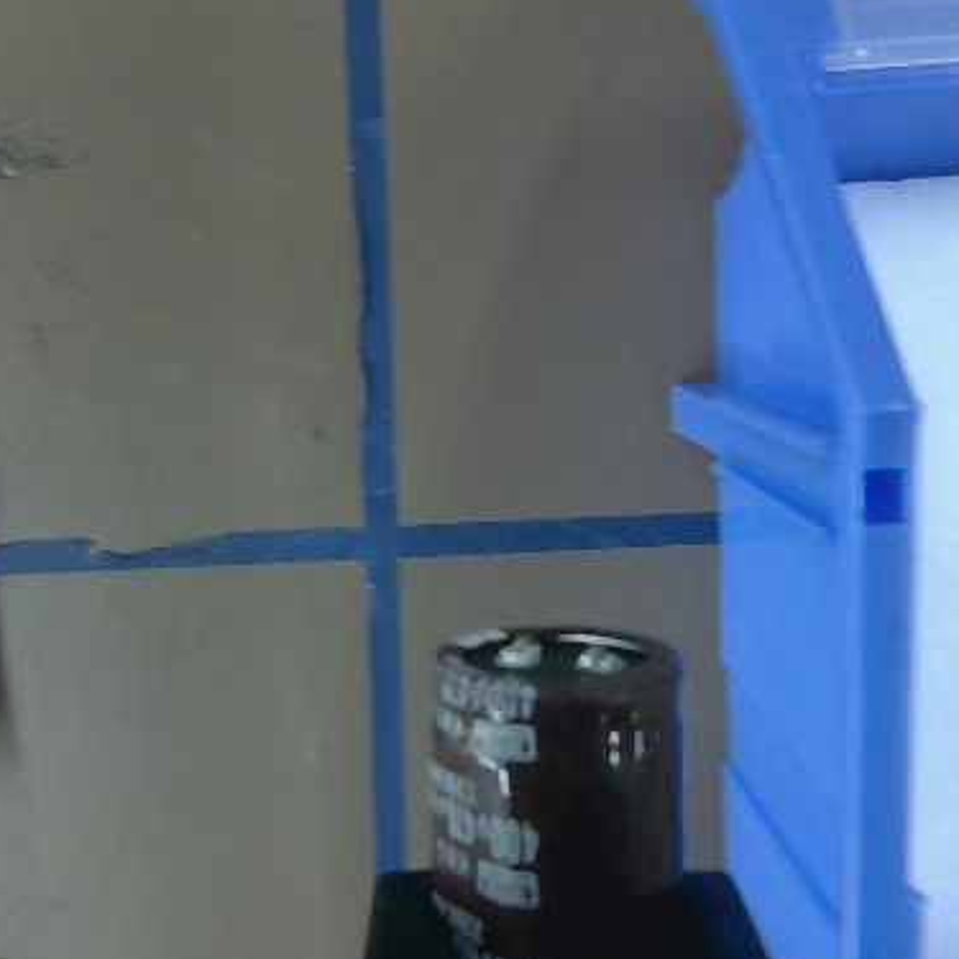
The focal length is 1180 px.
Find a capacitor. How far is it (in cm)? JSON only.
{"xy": [556, 717], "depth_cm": 13.4}
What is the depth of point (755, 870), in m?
0.329
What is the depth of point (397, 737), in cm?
35.6
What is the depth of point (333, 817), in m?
0.360
